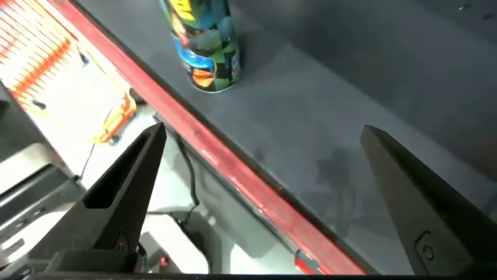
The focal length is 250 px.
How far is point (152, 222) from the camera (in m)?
1.048
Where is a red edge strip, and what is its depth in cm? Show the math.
Pixel: (283, 216)
Endpoints: (195, 148), (211, 132)
Span in the image = √((211 − 195)² + (148 − 132)²) = 23 px
True span ≈ 2.7 cm
Distance = focal length × true span ÷ span in the image = 250 × 2.7 ÷ 23 = 29.3 cm
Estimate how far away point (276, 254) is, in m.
1.123
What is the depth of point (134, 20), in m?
0.367
